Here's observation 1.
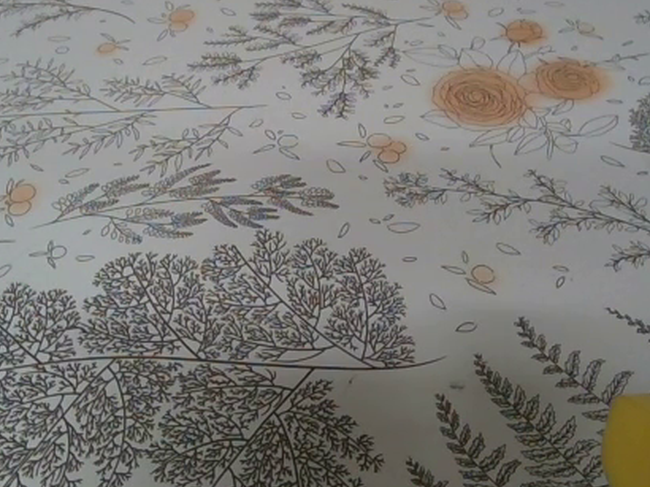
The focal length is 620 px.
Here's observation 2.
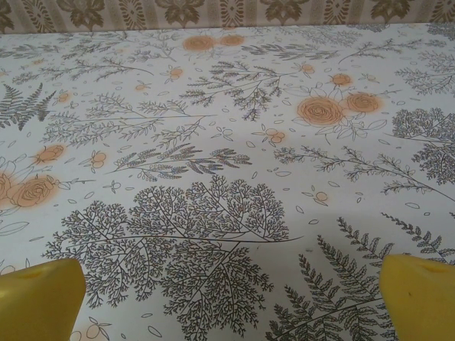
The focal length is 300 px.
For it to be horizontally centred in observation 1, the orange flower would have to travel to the left.
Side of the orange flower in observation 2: right.
